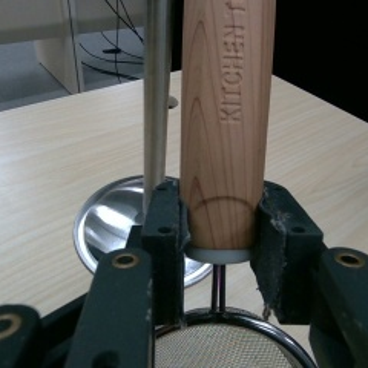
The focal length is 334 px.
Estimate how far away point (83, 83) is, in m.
2.03
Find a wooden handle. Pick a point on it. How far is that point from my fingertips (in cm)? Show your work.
Where the fingertips would meet: at (218, 206), depth ≈ 11.4 cm
Wooden handle: at (226, 115), depth ≈ 8.8 cm
Ahead = object depth − fingertip depth = 8.8 − 11.4 = -2.6 cm
Right of the fingertips ≈ 0.0 cm
Down from the fingertips ≈ -2.6 cm
Distance = √(ahead² + right² + down²) = √((-2.6)² + 0.0² + (-2.6)²) = 3.7 cm
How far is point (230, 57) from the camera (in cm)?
8.6
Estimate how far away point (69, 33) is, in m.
1.65
